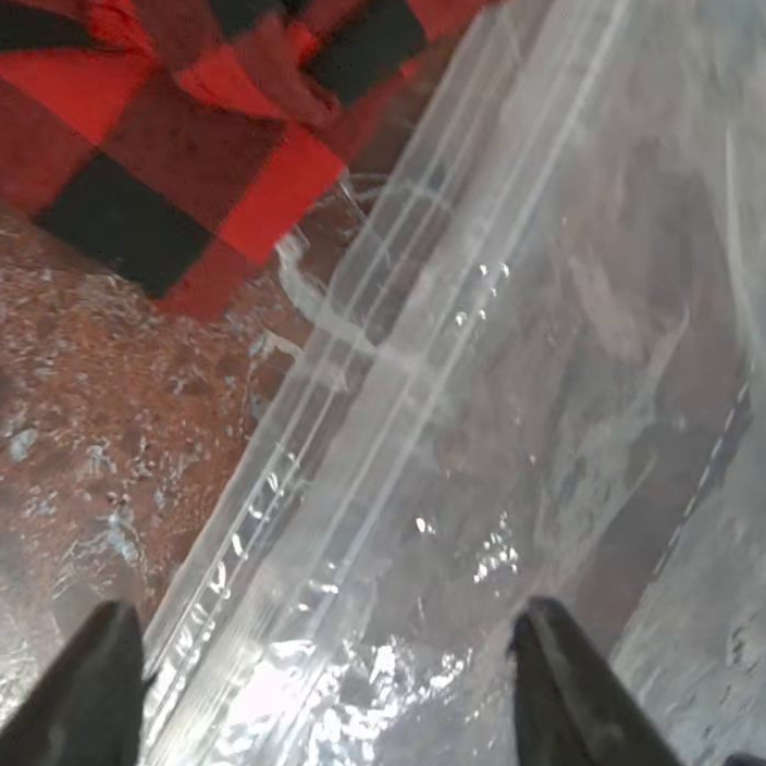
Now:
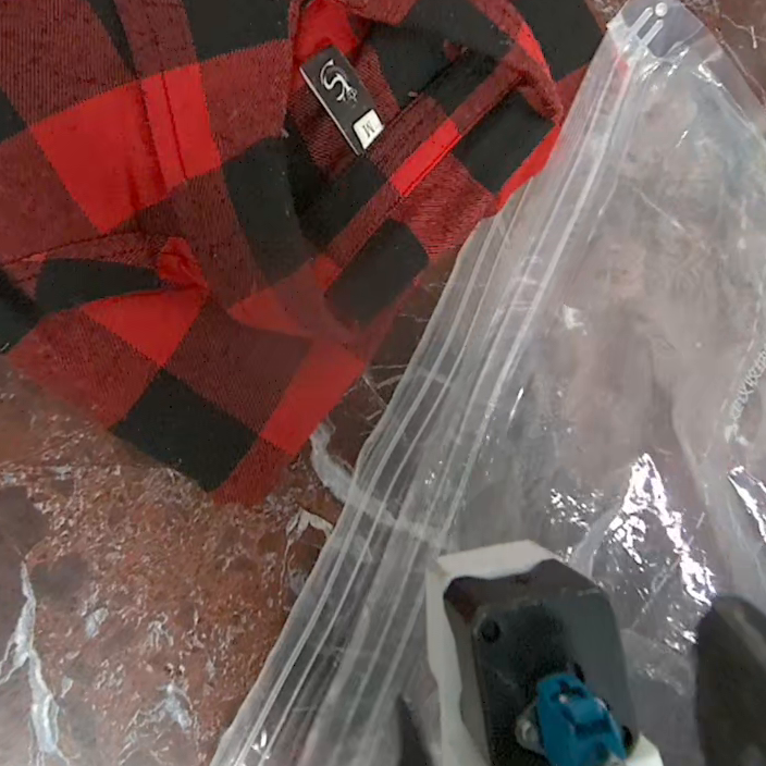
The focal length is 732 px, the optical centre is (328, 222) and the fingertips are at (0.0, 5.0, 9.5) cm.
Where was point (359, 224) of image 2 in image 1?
out of view
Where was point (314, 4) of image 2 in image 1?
out of view
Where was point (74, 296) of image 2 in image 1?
out of view
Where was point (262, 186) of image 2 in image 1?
out of view
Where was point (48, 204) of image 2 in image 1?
out of view
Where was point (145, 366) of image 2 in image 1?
[73, 142]
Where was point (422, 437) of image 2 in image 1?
[408, 259]
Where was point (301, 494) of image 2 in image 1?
[267, 313]
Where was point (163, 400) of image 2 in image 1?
[98, 188]
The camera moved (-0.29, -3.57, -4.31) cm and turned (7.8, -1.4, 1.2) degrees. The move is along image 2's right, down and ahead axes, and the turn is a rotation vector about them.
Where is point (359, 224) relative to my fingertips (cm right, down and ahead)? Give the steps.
In image 1: out of view, so can't triangulate
Estimated depth ~ 26.8 cm
Right of the camera = (x - centre x) * depth / focal length = (359 - 328) * 26.8 / 732 = 1.1 cm
Down from the camera = (y - centre y) * depth / focal length = (224 - 222) * 26.8 / 732 = 0.1 cm
From the fingertips = (right, down, depth) - fingertips = (1.1, 0.1, 26.8) - (0.0, 5.0, 9.5) = (1.1, -4.9, 17.3) cm
Between the fingers? no
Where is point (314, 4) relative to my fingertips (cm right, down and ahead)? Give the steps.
In image 1: out of view, so can't triangulate
Estimated depth ~ 27.0 cm
Right of the camera ~ -0.5 cm
Down from the camera ~ -7.5 cm
From the fingertips = (right, down, depth) - fingertips = (-0.5, -7.5, 27.0) - (0.0, 5.0, 9.5) = (-0.5, -12.5, 17.5) cm
Between the fingers? no
